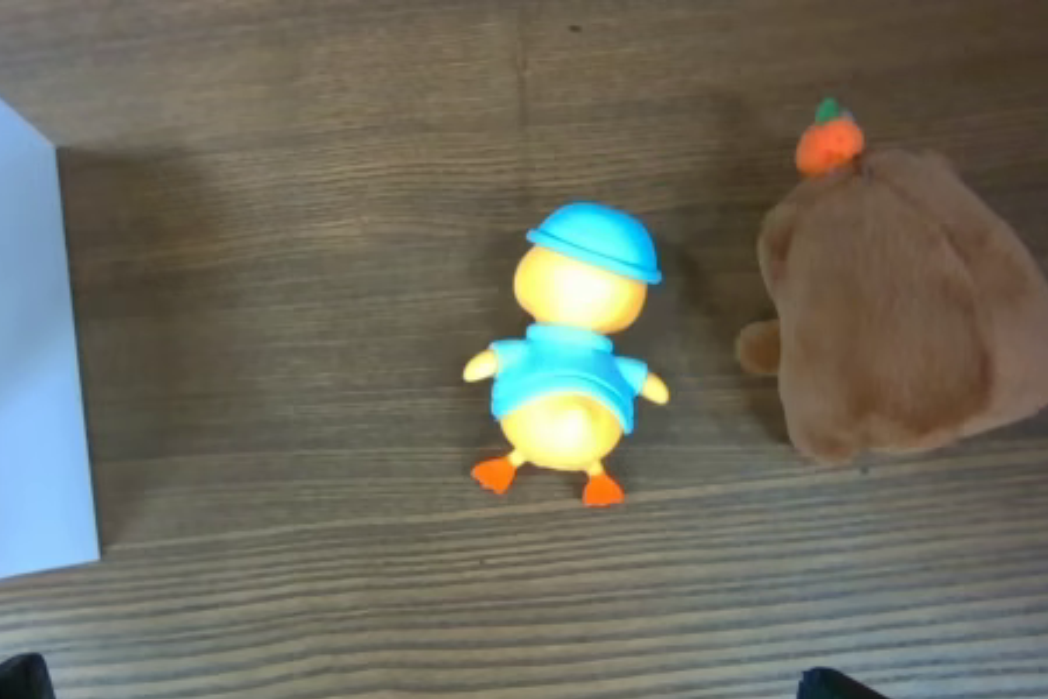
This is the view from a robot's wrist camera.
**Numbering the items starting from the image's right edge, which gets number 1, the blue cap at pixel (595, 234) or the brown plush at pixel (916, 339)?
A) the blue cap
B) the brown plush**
B) the brown plush

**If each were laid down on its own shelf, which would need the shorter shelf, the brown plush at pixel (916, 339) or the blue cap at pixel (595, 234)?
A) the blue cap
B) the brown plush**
A) the blue cap

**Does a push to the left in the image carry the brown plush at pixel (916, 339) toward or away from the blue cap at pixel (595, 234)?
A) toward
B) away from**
A) toward

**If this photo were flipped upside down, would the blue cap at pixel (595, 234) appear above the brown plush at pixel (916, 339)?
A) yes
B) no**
B) no

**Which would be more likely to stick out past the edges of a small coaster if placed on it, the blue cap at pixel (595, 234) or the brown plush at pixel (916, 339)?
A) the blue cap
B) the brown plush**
B) the brown plush

